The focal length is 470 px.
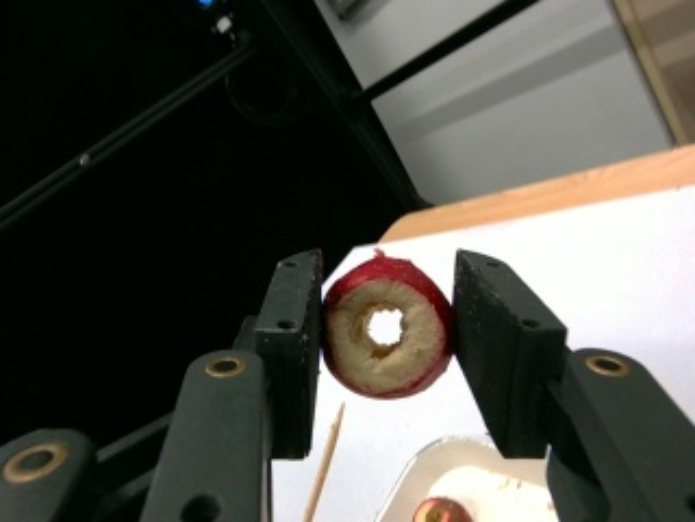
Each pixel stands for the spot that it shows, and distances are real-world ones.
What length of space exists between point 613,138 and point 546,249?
4.392 feet

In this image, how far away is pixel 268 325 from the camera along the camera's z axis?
0.244 feet

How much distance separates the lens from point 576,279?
1.100 feet

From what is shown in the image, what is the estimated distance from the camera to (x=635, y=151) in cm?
146.0

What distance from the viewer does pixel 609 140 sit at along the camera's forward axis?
1.492 metres

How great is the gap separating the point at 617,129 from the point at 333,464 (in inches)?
59.27

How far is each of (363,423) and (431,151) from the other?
1725mm

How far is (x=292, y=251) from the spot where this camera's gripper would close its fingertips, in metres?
1.542

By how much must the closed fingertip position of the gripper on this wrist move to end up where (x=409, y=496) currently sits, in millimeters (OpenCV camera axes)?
(26, 124, 152)

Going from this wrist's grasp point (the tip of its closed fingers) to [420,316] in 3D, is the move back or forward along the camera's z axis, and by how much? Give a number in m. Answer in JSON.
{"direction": "back", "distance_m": 0.030}

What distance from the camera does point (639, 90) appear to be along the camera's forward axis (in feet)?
4.450

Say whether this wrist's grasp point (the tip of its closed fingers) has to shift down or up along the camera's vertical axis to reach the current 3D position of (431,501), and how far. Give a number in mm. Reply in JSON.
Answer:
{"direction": "down", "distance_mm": 115}

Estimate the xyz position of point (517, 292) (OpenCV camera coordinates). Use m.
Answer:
(0.030, 0.006, 0.082)

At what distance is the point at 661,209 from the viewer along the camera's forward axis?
1.101 ft

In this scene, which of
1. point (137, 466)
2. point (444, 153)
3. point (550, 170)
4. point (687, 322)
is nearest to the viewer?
point (137, 466)

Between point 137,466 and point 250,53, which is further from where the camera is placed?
point 250,53

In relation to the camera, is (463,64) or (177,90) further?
(463,64)

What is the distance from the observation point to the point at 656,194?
0.351 meters

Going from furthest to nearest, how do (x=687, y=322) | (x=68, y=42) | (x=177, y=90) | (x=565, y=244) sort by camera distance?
(x=177, y=90) → (x=68, y=42) → (x=565, y=244) → (x=687, y=322)

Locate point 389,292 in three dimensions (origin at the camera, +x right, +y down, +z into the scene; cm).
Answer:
(0.8, 0.6, 8.3)

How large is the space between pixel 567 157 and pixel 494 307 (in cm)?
172.8

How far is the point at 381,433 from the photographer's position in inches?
13.28

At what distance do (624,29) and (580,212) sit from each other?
1.219 m

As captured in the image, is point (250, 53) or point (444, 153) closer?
point (250, 53)

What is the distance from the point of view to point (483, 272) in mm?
90

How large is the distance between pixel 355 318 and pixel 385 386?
0.52 inches

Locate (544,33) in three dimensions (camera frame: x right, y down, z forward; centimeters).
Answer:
(59.9, -69.1, 142.7)
